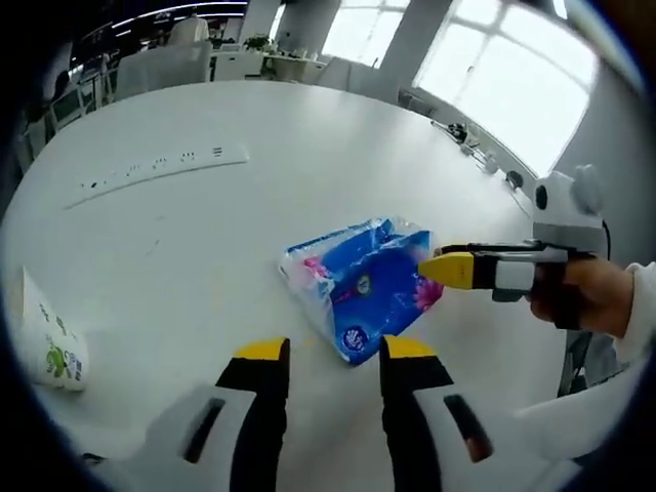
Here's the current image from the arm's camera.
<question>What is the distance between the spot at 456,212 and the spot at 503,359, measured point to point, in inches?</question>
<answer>Estimated: 10.2 in.</answer>
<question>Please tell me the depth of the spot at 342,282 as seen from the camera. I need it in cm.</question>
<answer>The depth is 14.4 cm.</answer>
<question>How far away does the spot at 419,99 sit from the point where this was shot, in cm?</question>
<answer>It's roughly 163.4 cm from the lens.</answer>
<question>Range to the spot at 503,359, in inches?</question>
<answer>I'd say 6.7 in.</answer>
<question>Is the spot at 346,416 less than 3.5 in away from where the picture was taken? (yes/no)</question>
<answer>no</answer>
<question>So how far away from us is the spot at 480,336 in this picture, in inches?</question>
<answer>Maybe 7.2 in.</answer>
